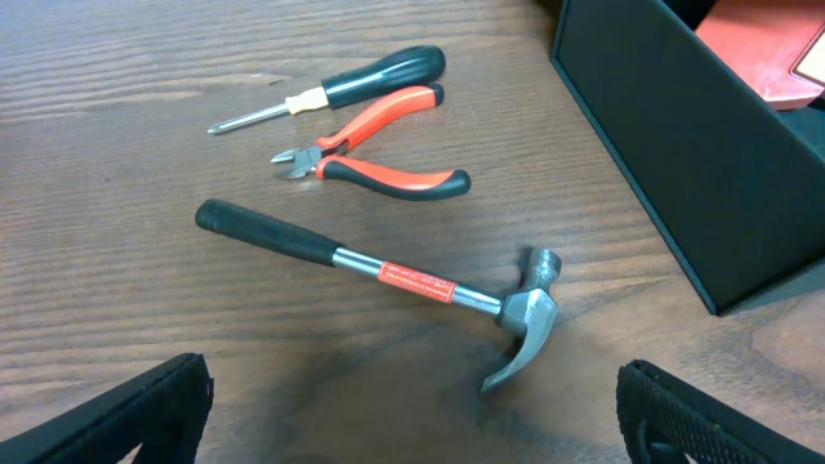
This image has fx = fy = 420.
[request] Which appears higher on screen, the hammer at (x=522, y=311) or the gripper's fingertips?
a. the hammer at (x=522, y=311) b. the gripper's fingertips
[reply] a
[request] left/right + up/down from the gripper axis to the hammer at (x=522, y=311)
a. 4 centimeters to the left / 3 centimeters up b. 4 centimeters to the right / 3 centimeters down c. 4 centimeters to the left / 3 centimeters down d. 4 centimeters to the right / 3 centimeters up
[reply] b
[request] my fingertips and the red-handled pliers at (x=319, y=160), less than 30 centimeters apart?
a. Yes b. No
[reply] a
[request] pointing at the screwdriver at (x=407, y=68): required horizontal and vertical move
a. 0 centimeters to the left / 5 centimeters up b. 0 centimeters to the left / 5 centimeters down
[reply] a
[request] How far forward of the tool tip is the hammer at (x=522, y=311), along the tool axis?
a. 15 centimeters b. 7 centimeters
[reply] b
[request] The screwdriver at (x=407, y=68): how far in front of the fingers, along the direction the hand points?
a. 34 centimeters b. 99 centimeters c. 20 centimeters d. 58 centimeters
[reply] c
